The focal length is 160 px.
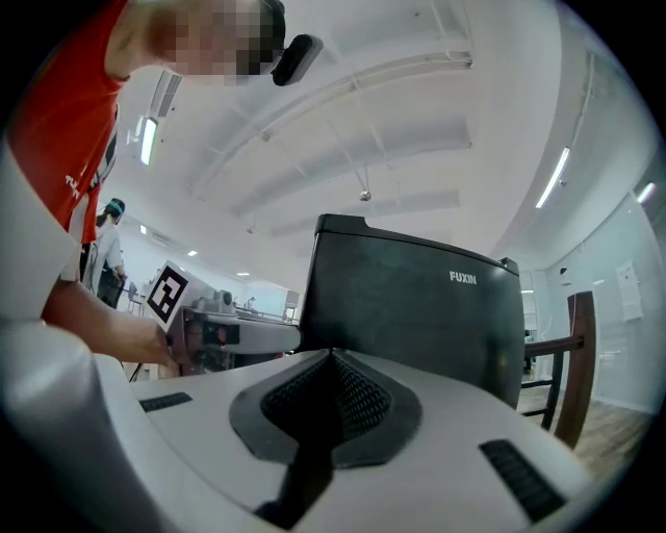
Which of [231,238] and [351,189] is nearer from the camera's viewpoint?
[351,189]

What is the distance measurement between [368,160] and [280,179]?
1.934 m

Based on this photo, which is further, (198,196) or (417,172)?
(198,196)

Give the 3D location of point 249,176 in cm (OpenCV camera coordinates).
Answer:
(-189.2, -204.5, 297.2)

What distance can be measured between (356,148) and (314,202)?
183.1cm

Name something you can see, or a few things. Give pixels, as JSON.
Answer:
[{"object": "FUXIN badge", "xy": [469, 276]}]

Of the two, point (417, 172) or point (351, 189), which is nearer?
point (417, 172)

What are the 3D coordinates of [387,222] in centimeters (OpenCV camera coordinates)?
(146.8, -125.7, 410.1)

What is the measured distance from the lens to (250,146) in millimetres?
2110

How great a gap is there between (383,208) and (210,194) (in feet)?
15.077

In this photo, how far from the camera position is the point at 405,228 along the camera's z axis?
4.217 m

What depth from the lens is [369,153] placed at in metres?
2.350

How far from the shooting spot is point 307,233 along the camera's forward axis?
506.4 centimetres

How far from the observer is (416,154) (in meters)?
2.003

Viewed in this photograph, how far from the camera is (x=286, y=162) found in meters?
2.689

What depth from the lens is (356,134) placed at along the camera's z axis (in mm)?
2063

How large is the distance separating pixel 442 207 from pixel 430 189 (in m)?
0.565

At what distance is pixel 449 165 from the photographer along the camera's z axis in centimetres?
216.3
